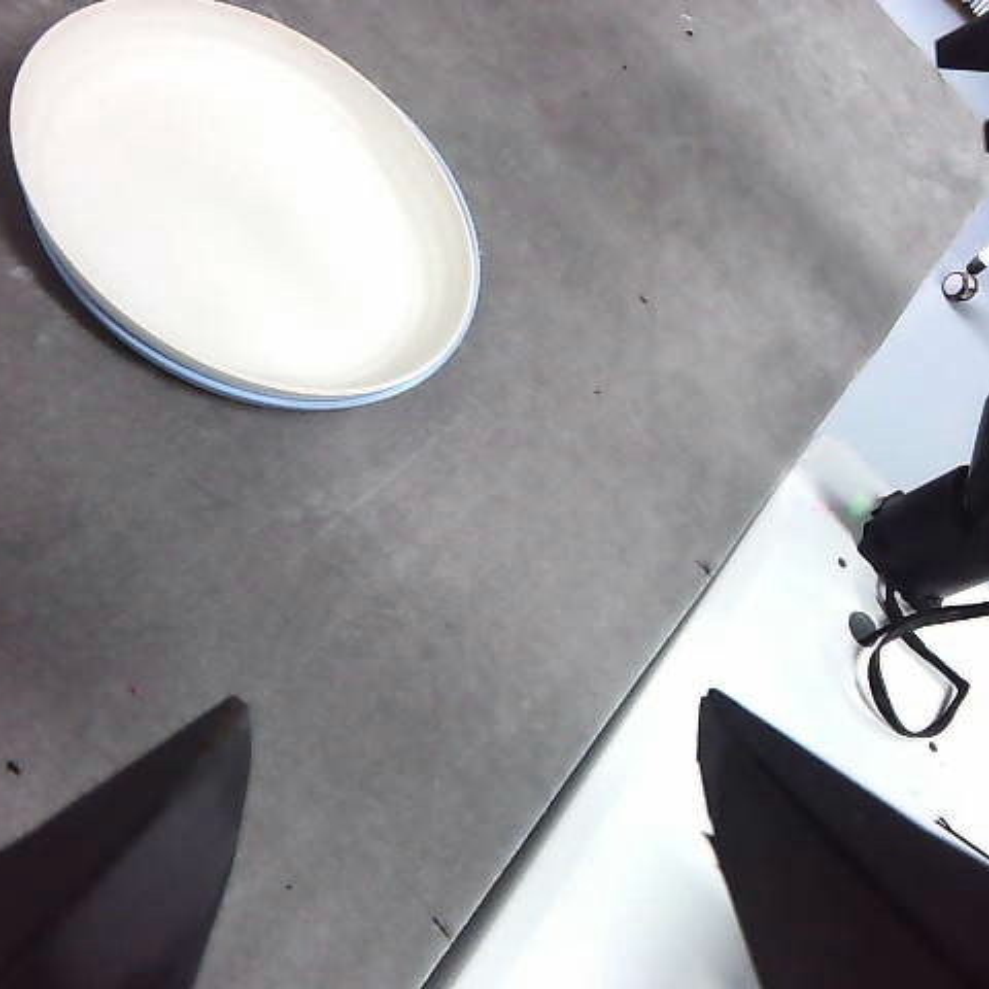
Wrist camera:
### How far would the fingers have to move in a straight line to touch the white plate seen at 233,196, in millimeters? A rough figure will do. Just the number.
361

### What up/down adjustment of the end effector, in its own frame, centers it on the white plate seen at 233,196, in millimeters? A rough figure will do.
49 up

